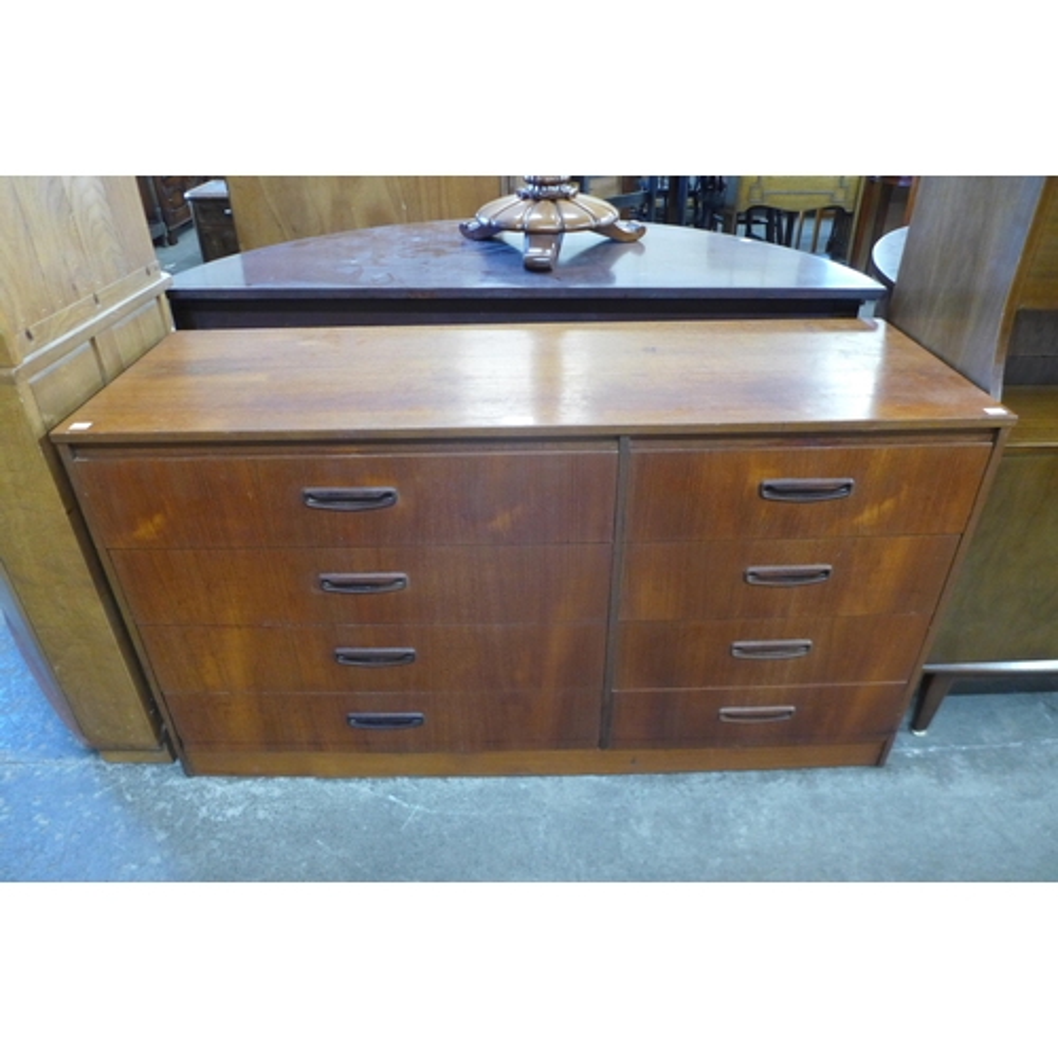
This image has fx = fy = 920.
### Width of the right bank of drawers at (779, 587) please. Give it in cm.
55.4 cm

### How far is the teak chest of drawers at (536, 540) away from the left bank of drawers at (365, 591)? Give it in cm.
28.6 cm

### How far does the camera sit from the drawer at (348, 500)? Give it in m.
1.380 m

